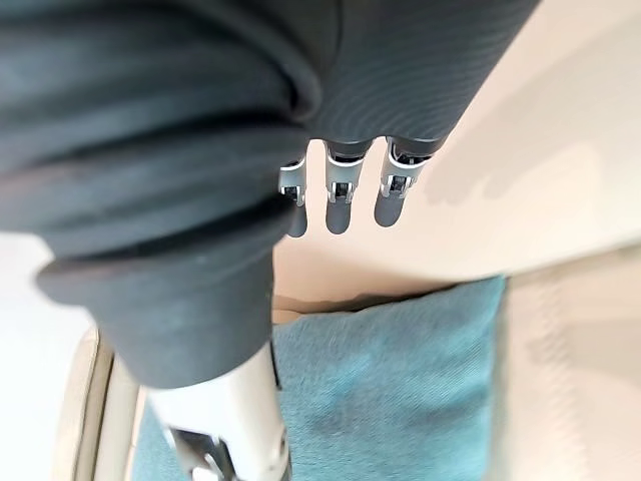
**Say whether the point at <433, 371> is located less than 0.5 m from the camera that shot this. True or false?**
True

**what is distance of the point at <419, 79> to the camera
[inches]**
2.5

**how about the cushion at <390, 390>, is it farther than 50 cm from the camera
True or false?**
False

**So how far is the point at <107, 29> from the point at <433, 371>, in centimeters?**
28.6

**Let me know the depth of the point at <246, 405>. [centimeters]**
7.9

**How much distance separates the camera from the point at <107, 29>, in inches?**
1.5

